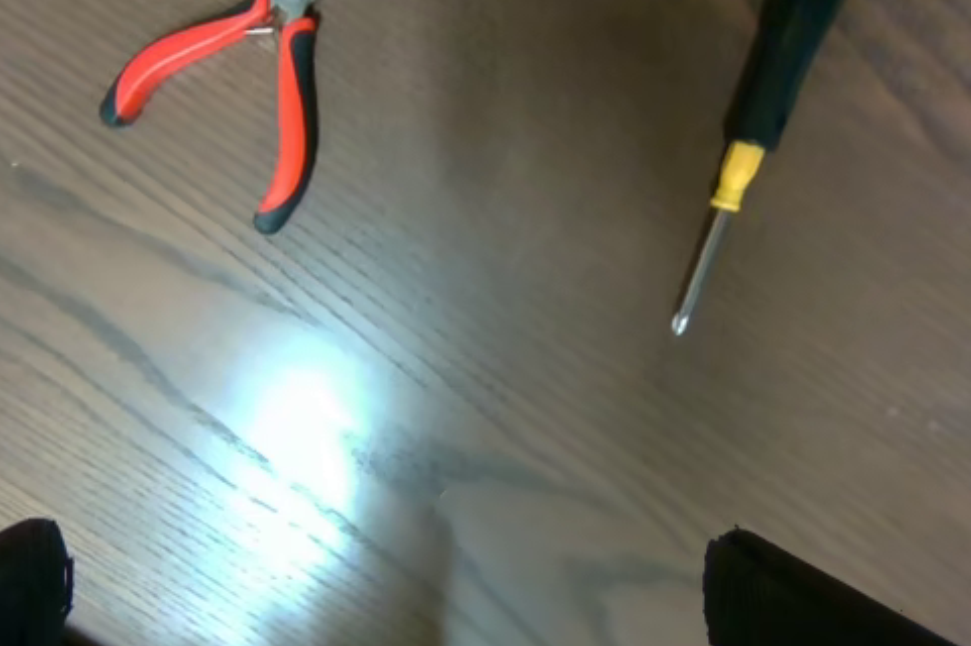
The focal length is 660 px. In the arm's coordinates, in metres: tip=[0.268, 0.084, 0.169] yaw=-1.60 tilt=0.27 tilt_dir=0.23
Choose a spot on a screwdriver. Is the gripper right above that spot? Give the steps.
Screwdriver: at (768, 105)
Spot straight below the gripper: (417, 327)
Gap right in the picture ≈ 0.123 m
Gap up in the picture ≈ 0.087 m
Picture right, in the arm's axes = (cos(yaw), sin(yaw)) = (cos(-1.60), sin(-1.60)) = (-0.029, -1.000)
Picture up, in the arm's axes = (-sin(yaw), cos(yaw)) = (1.000, -0.029)
Move = gap right × picture right + gap up × picture up = 0.123 × (-0.029, -1.000) + 0.087 × (1.000, -0.029) = (0.083, -0.126) m
Target = tip + move = (0.268, 0.084) + (0.083, -0.126) = (0.351, -0.042) m
Distance to move = √(0.083² + (-0.126)²) = 0.151 m
Lined up (within 0.02 m)? 0.151 ≥ 0.02, so no
